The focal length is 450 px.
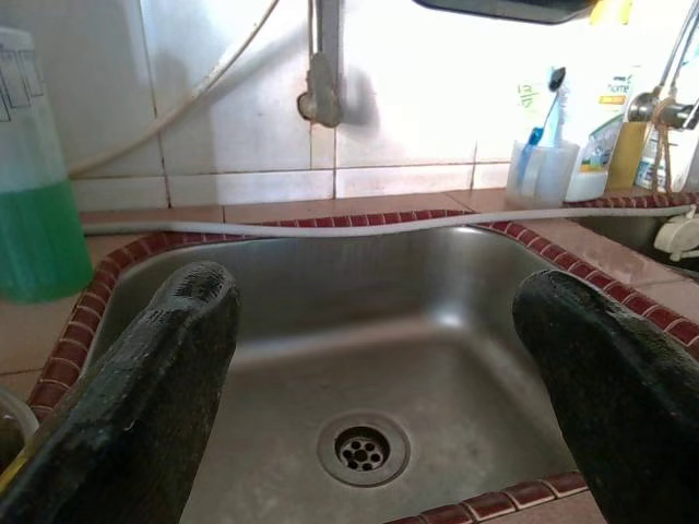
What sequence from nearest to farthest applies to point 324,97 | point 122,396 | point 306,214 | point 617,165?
point 122,396 → point 324,97 → point 306,214 → point 617,165

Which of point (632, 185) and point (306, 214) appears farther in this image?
point (632, 185)

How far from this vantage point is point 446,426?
0.429m

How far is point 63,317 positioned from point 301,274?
225 mm

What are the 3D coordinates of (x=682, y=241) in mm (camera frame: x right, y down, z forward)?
(465, -27, 610)

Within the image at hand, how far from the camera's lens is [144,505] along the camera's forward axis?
6.0cm

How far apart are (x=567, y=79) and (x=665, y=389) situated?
0.566 m

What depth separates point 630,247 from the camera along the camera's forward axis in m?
0.597

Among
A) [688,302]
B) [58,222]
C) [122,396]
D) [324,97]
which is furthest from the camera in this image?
[324,97]

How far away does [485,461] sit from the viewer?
0.395m

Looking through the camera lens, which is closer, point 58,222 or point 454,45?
point 58,222

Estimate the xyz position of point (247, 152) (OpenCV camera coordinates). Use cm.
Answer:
(-11.7, -12.1, 48.7)

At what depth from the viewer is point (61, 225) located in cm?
29.9

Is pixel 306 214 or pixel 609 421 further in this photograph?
pixel 306 214

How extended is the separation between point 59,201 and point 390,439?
33.6 cm

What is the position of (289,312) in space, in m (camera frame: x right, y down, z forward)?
(-0.068, 0.057, 0.483)

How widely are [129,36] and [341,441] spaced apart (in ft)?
1.416

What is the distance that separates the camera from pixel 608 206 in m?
0.576

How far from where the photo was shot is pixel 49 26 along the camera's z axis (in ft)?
1.278

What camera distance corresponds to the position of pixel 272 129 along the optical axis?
1.588 ft

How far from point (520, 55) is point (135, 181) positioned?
18.73 inches

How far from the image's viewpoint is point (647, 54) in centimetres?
58.6

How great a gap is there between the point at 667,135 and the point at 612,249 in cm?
28.7
